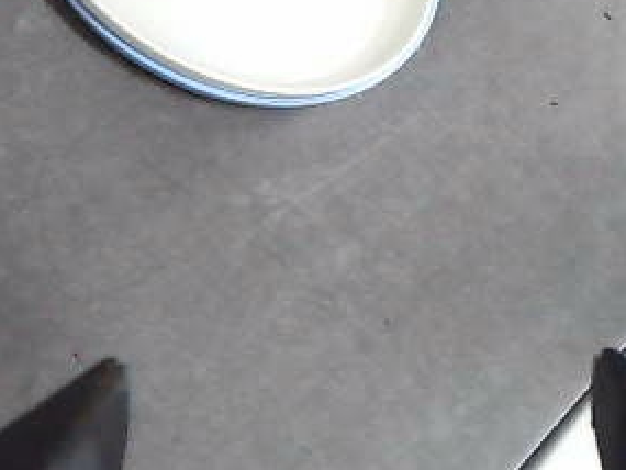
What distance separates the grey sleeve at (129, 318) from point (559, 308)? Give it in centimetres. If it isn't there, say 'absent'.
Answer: absent
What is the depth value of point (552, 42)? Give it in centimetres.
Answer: Point (552, 42) sits 52.7cm from the camera.
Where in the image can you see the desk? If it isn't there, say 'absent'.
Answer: (196, 277)
